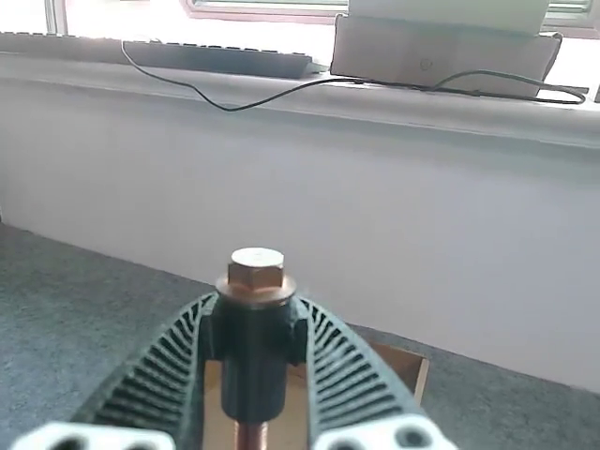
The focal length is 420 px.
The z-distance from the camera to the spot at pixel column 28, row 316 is 19.6 in.
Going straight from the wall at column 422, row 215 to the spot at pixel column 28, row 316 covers 18.2 in.
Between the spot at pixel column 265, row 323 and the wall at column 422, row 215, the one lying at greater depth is the wall at column 422, row 215.
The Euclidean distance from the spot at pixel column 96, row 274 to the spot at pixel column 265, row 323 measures 22.6 in.
